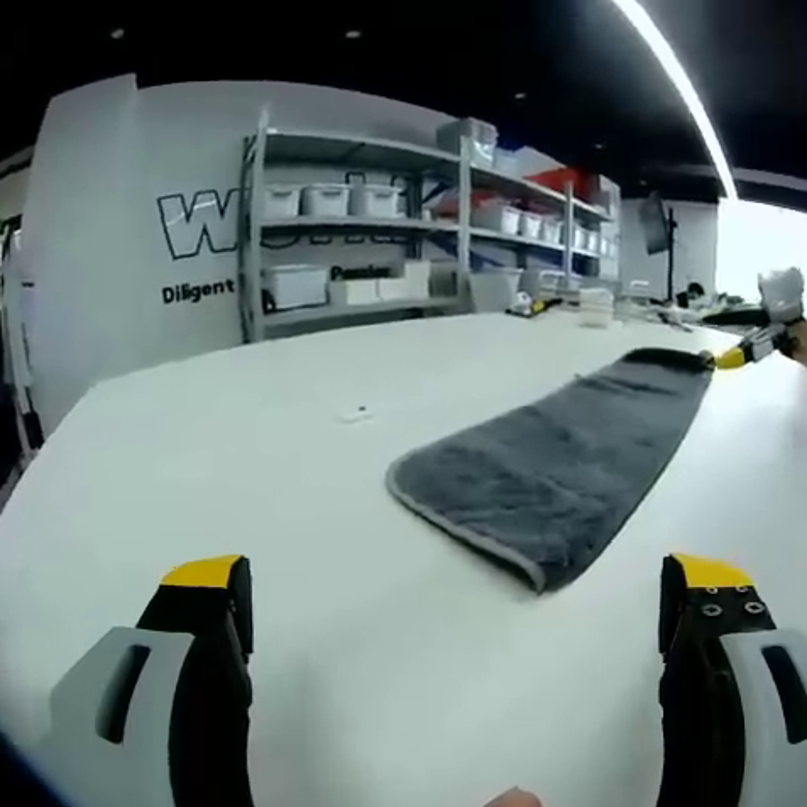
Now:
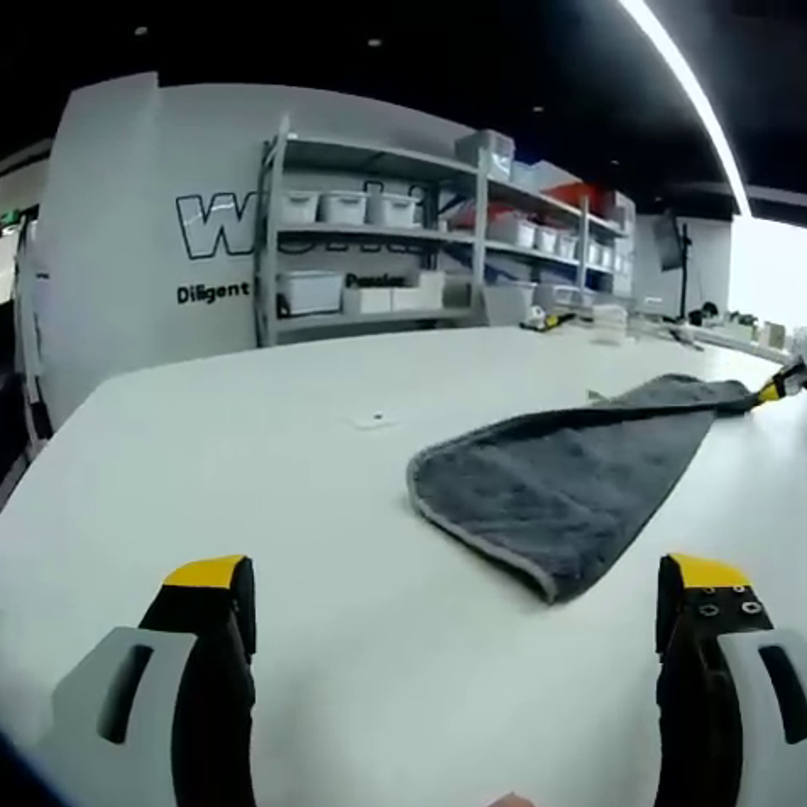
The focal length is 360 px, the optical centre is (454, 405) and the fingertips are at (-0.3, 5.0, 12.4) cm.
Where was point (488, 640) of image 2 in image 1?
[476, 632]
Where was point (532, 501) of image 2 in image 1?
[517, 488]
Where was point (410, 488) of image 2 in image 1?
[395, 480]
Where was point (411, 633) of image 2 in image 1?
[399, 628]
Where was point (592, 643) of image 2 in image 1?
[584, 634]
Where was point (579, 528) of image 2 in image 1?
[566, 514]
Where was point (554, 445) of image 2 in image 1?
[540, 430]
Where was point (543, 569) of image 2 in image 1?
[529, 558]
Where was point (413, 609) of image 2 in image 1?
[400, 603]
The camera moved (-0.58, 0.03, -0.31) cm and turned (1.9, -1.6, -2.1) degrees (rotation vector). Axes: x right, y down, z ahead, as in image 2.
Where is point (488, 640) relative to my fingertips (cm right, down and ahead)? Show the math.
Same point in image 1: (476, 632)
Lens distortion: too large to triangulate
Estimated depth ≈ 14.8 cm
Right of the camera ≈ 1.7 cm
Down from the camera ≈ 11.5 cm
From the fingertips = (right, down, depth) - fingertips = (1.7, 11.5, 14.8) - (-0.3, 5.0, 12.4) = (2.0, 6.5, 2.4) cm
Would closing now pinch that exact spot? no
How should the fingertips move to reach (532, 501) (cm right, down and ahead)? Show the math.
Same point in image 1: (517, 488)
Lens distortion: small
Corrected for the turn = (517, 488) rotated by (-1.9, 1.6, 2.1) degrees = (525, 504)
Parallax in x = 525 - 532 = -7 px, too small to triangulate
Estimated depth ≈ 25.6 cm
Right of the camera ≈ 5.8 cm
Down from the camera ≈ 7.2 cm
From the fingertips = (right, down, depth) - fingertips = (5.8, 7.2, 25.6) - (-0.3, 5.0, 12.4) = (6.1, 2.2, 13.2) cm
Would closing now pinch that exact spot? no
